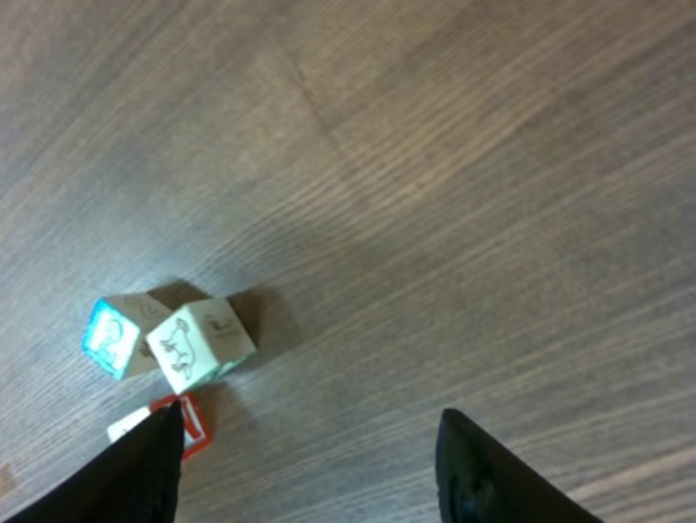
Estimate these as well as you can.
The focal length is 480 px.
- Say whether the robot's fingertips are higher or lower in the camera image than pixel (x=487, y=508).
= higher
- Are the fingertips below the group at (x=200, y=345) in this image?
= yes
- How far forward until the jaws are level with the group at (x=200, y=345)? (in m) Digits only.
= 0.094
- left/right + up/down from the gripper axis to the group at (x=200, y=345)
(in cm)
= left: 4.6, down: 4.6
